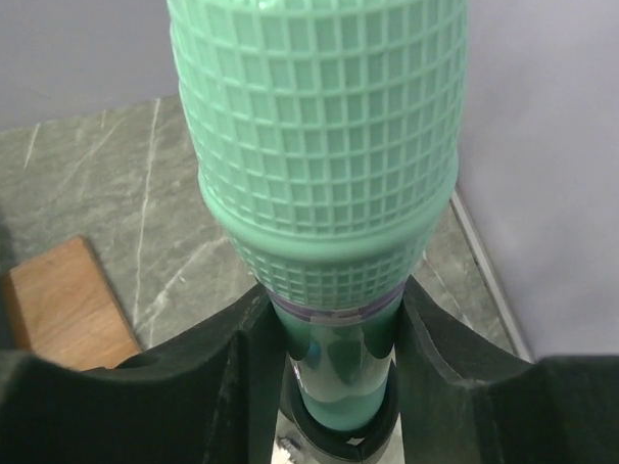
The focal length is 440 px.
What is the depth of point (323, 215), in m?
0.07
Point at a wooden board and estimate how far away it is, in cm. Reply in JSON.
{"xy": [70, 328], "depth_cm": 46.7}
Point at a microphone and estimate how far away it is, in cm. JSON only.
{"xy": [321, 60], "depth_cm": 5.8}
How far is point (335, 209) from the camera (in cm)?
7.4
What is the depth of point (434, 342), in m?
0.08
